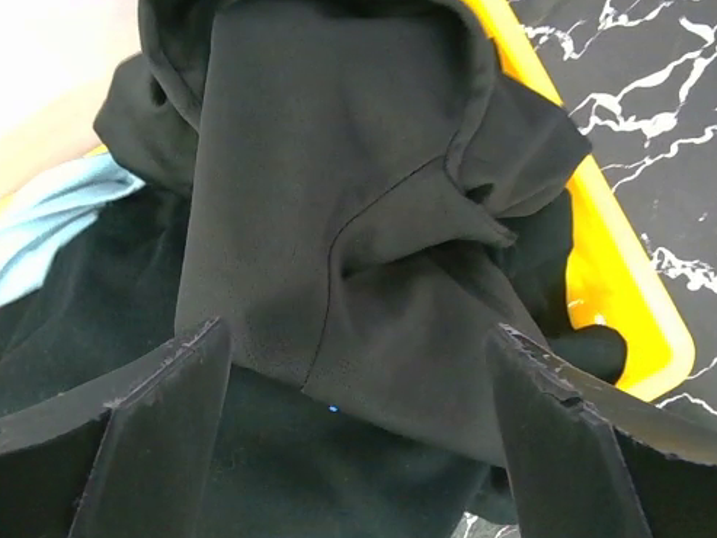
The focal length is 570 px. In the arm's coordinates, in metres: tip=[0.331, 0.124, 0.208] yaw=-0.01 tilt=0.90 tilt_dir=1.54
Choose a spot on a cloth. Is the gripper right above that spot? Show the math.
Cloth: pixel (2, 266)
Spot straight below the gripper: (355, 331)
Error right in the image ≈ -0.164 m
Error up in the image ≈ 0.022 m
Image right, in the arm's axes = (cos(yaw), sin(yaw)) = (cos(-0.01), sin(-0.01)) = (1.000, -0.010)
Image up, in the arm's axes = (-sin(yaw), cos(yaw)) = (0.010, 1.000)
Move = error right * image right + error up * image up = -0.164 * (1.000, -0.010) + 0.022 * (0.010, 1.000) = (-0.164, 0.024) m
New position = tip + move = (0.331, 0.124) + (-0.164, 0.024) = (0.167, 0.148) m
Distance to move = sqrt((-0.164)^2 + 0.024^2) = 0.166 m
Lined up (within 0.02 m)? 0.166 >= 0.02, so no
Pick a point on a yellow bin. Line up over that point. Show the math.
Yellow bin: pixel (615, 291)
Spot straight below the gripper: (355, 331)
Error right in the image ≈ 0.145 m
Error up in the image ≈ 0.014 m
Image right, in the arm's axes = (cos(yaw), sin(yaw)) = (cos(-0.01), sin(-0.01)) = (1.000, -0.010)
Image up, in the arm's axes = (-sin(yaw), cos(yaw)) = (0.010, 1.000)
Move = error right * image right + error up * image up = 0.145 * (1.000, -0.010) + 0.014 * (0.010, 1.000) = (0.145, 0.013) m
New position = tip + move = (0.331, 0.124) + (0.145, 0.013) = (0.476, 0.137) m
Distance to move = sqrt(0.145^2 + 0.013^2) = 0.146 m
Lined up already (within 0.02 m)? 0.146 >= 0.02, so no
